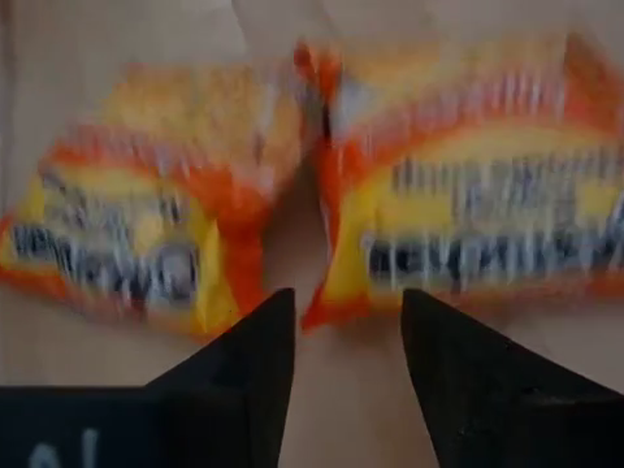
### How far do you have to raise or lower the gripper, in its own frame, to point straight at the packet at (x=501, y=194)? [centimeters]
It's 2.5 cm up.

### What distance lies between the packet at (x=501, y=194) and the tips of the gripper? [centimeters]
Distance is 5.8 cm.

